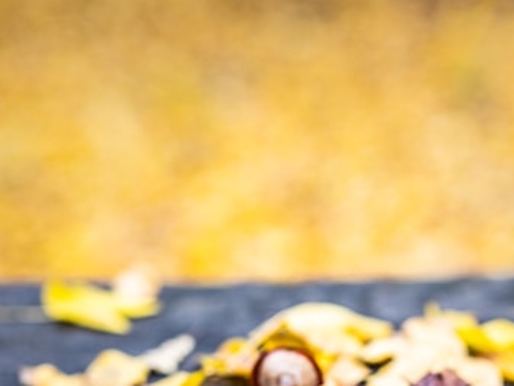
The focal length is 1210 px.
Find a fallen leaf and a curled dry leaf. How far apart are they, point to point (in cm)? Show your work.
Fallen leaf: pixel (307, 334), depth ≈ 65.7 cm
Curled dry leaf: pixel (112, 383), depth ≈ 61.7 cm
Offset across the image ≈ 10.3 cm
Depth offset = 65.7 − 61.7 = 4.0 cm
Straight-line distance = √(offset across the image² + depth offset²) = √(10.3² + 4.0²) = 11.0 cm
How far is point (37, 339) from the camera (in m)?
0.699
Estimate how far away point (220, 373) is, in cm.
60.6
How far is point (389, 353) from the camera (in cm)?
64.4
